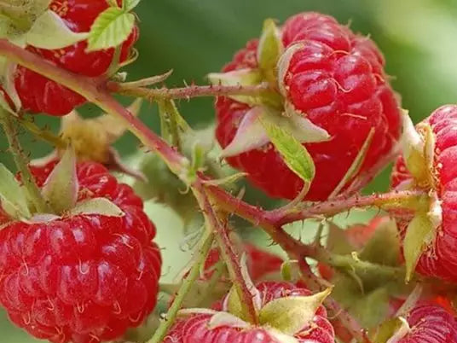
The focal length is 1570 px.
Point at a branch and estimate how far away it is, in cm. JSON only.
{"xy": [185, 91], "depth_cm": 14.9}
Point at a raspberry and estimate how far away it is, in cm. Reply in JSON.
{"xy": [325, 100], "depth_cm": 16.0}
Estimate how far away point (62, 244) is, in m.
0.153
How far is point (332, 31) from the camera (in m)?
0.165
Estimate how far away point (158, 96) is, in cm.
15.0
